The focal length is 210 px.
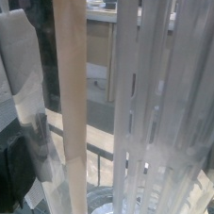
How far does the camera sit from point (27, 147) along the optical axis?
76mm

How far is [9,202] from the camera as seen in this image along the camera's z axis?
0.068 metres

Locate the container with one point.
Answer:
(148, 111)

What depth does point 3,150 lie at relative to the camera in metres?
0.064

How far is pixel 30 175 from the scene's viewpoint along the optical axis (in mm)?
79

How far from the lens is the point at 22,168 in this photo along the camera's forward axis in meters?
0.073
